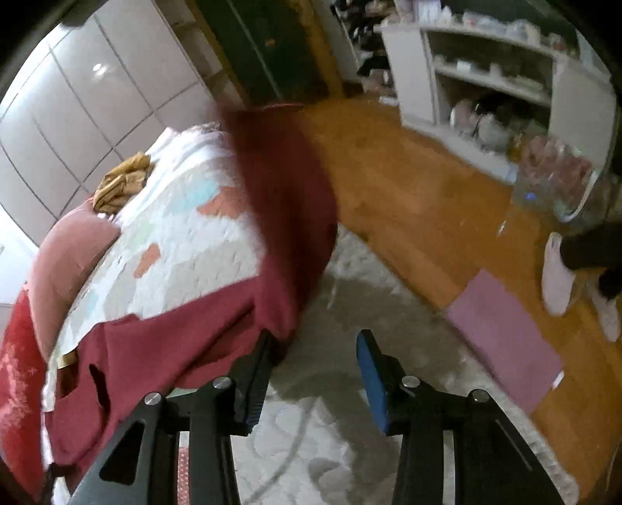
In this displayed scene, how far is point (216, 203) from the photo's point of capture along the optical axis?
295 mm

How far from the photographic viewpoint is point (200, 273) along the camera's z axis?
226mm

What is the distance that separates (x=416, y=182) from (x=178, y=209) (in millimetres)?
938

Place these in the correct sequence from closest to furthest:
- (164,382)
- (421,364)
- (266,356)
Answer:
(266,356) → (421,364) → (164,382)

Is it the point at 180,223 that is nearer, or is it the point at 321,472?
the point at 321,472

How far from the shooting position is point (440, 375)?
0.396 ft

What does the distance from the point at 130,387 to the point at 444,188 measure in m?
1.109

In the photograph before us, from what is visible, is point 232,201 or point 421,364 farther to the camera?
point 232,201

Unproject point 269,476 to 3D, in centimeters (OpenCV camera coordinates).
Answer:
(-2.7, 12.7, 11.0)

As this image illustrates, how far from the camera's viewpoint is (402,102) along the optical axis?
1056 millimetres

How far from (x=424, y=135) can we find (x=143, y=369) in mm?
1523

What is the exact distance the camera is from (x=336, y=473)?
0.104 metres

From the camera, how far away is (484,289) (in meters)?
0.566

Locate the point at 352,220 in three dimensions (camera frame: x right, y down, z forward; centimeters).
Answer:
(15.9, -21.7, 92.2)

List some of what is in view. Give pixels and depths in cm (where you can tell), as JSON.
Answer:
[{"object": "wooden floor", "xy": [407, 194], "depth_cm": 89.9}, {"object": "mustard cloth", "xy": [121, 186], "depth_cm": 55.7}, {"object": "pale rug", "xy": [330, 427], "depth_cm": 12.0}, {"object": "pink mat", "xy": [505, 342]}]

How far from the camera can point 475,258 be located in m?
0.652

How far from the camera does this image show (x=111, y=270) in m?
0.354

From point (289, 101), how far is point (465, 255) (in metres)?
2.659
